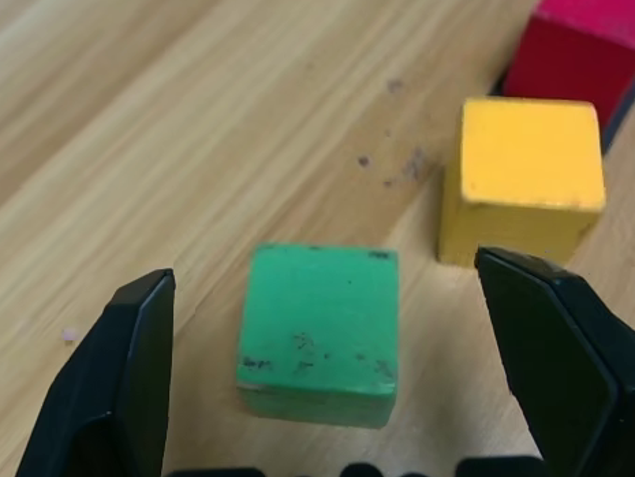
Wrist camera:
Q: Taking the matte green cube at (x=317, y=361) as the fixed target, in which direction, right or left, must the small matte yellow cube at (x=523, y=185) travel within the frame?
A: Left.
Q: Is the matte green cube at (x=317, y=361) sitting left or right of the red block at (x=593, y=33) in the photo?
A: Left.
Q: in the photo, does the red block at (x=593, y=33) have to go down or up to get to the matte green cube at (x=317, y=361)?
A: Down.
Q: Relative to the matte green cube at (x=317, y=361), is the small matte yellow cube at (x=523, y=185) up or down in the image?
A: Up.
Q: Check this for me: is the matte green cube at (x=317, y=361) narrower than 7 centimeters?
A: Yep.
